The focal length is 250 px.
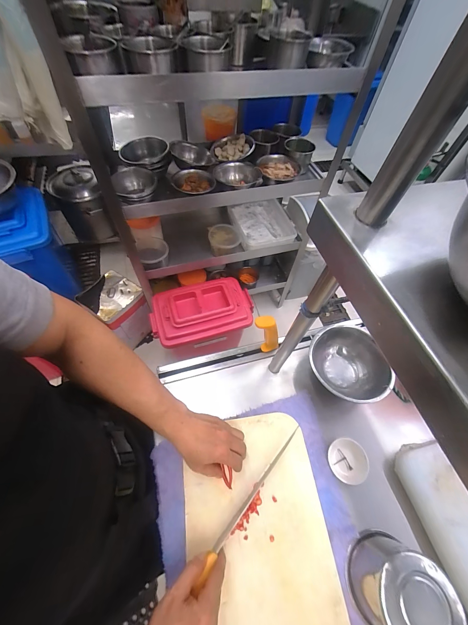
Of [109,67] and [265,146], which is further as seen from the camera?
[265,146]

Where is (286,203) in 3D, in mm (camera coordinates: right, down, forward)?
(295, -611, 1400)

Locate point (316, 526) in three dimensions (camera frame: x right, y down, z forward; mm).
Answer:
(137, 355, 413)

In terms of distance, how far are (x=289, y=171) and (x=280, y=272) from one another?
75.1 cm

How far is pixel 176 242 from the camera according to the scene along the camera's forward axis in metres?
1.40

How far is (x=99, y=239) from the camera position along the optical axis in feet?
5.10

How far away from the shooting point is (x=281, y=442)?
0.47 metres

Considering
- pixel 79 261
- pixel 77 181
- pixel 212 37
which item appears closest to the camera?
pixel 212 37

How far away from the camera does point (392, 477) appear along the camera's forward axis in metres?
0.46

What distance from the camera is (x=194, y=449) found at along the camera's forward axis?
15.39 inches

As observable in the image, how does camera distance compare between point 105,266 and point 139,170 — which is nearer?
point 139,170

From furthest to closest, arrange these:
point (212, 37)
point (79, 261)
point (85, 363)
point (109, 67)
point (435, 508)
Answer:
point (79, 261) → point (212, 37) → point (109, 67) → point (435, 508) → point (85, 363)

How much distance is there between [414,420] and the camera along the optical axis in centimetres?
51.4

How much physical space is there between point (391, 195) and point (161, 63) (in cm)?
60.1

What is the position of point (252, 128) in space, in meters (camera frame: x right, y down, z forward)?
(0.079, -0.764, 1.034)

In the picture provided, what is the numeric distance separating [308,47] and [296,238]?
0.62m

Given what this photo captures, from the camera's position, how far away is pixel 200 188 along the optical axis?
0.85 meters

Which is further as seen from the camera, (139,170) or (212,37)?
(139,170)

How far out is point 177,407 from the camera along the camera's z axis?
1.337 feet

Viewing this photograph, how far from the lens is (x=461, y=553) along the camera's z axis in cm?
38.2

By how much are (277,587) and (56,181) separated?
5.860 feet

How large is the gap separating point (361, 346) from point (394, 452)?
0.692ft

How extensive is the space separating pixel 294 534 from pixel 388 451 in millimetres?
234
